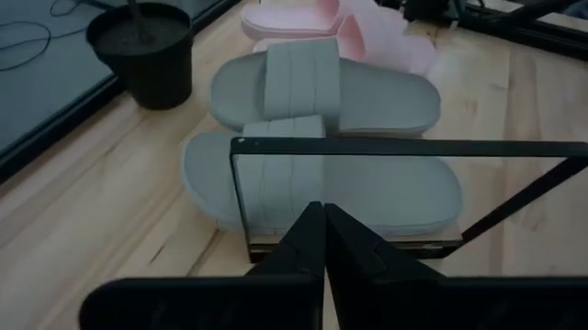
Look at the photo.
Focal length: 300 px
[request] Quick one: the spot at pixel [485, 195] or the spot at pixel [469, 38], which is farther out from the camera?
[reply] The spot at pixel [469, 38] is further away.
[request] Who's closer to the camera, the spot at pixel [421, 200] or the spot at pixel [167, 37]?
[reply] The spot at pixel [421, 200] is closer to the camera.
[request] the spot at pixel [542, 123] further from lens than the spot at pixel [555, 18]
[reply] no
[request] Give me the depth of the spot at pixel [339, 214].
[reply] Close to 0.094 m.
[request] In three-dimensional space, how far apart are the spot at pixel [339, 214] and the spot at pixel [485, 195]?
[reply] It comes to 0.366 m.
